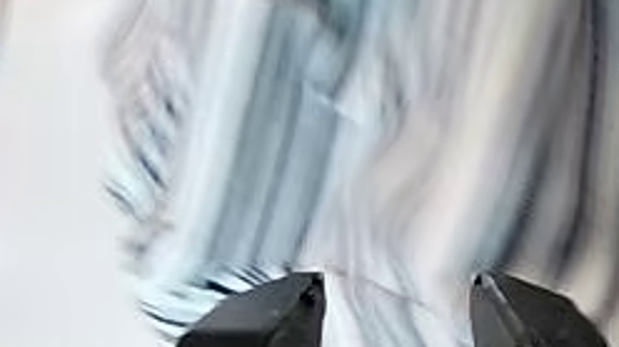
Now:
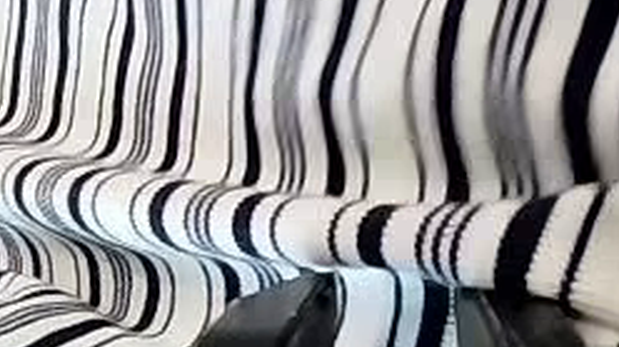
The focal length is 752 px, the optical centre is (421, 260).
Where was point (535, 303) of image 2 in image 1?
on the gripper
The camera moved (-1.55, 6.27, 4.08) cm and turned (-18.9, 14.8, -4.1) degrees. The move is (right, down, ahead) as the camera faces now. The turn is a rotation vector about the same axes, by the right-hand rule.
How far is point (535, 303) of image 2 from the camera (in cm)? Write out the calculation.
In image 1: it moves with the camera, so can't triangulate
Estimated depth ≈ 8.0 cm
